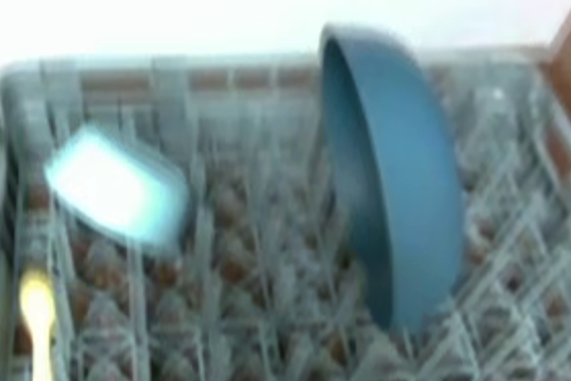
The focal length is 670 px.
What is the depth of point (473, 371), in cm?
51.4
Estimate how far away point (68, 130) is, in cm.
61.1
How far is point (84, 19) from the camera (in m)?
0.648
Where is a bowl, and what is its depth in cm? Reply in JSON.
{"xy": [385, 130], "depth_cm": 33.7}
